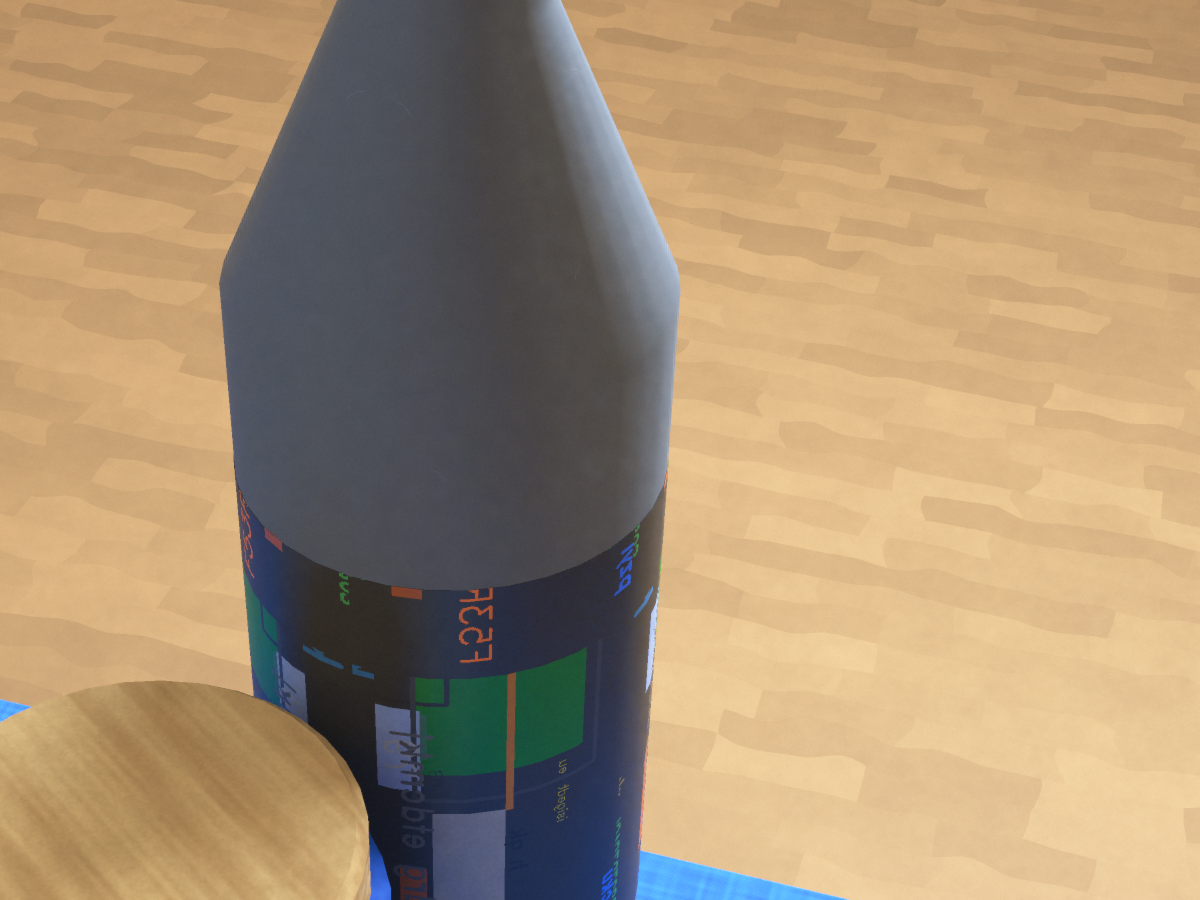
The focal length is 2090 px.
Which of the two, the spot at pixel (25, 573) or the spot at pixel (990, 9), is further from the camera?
spot at pixel (990, 9)
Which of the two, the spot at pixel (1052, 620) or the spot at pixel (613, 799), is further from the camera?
spot at pixel (1052, 620)
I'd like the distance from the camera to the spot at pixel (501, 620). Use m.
0.344
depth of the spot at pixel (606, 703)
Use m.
0.371
